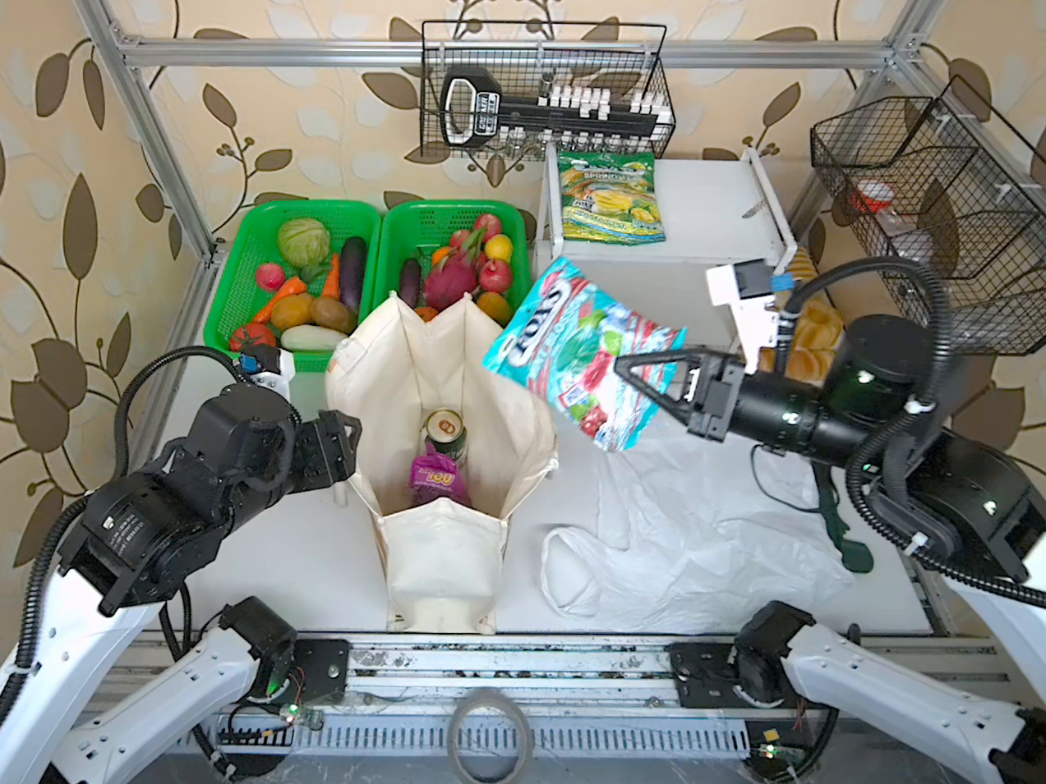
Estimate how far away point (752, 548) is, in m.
0.819
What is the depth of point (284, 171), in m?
1.127
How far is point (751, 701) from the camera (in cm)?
72.3
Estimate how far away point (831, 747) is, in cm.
69.8
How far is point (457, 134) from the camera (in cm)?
87.6
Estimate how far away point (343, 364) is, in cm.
74.5
